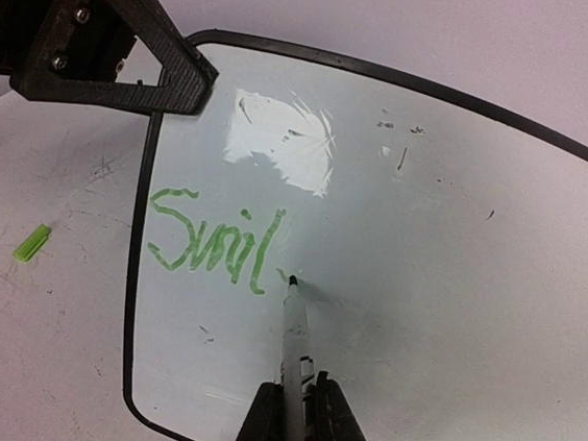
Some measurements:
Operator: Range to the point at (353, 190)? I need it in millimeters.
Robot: 126
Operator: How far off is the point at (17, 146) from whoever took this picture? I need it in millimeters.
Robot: 370
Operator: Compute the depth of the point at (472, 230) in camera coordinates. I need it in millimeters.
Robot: 123
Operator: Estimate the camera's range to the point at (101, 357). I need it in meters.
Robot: 0.222
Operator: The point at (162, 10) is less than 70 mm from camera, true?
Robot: No.
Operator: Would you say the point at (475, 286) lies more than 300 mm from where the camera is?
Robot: No.
